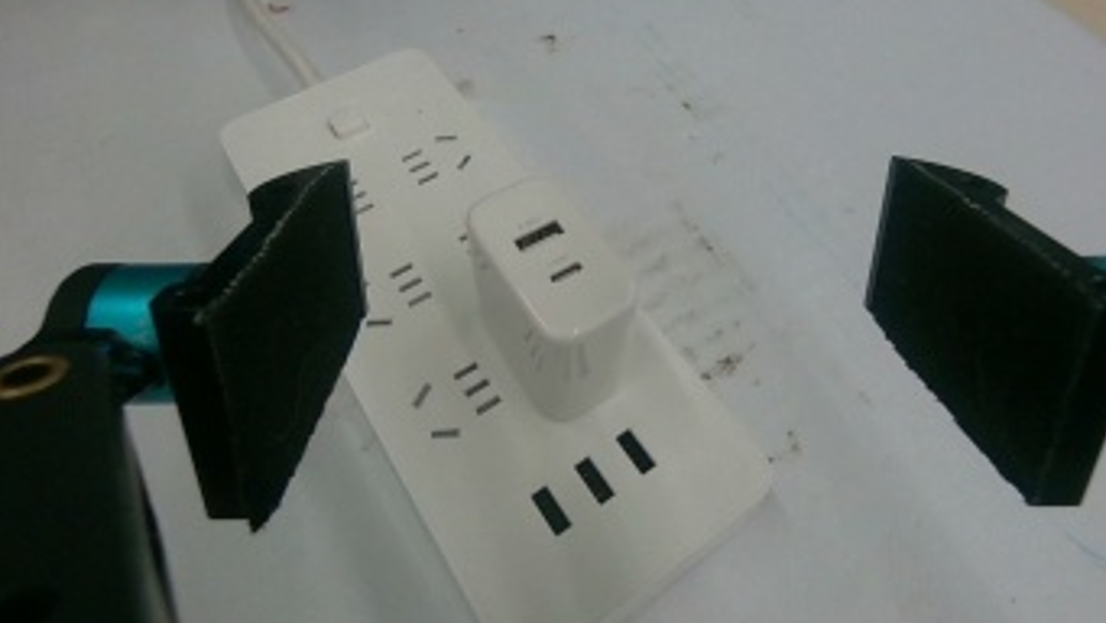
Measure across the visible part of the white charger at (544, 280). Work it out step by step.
Actual size ≈ 6.2 cm
Endpoints: (491, 194), (613, 390)
Size in pixels = √((613 − 491)² + (390 − 194)²) = 231 px
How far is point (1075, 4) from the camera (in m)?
0.361
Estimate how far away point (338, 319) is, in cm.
10.1
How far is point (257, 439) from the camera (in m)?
0.078
